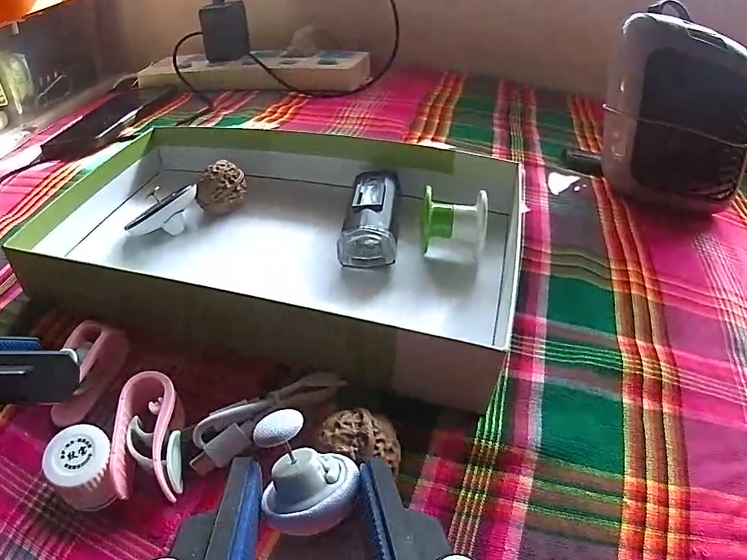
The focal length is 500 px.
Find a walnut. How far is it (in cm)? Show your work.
Pixel: (355, 432)
Edges: (321, 423), (399, 447)
Size in pixels = √((399 − 321)² + (447 − 423)²) = 82 px
Physical size ≈ 2.6 cm
Depth = focal length × physical size / size in pixels = 500 × 2.6 / 82 = 15.9 cm
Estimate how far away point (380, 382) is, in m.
0.185
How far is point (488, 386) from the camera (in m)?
0.166
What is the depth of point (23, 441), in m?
0.184
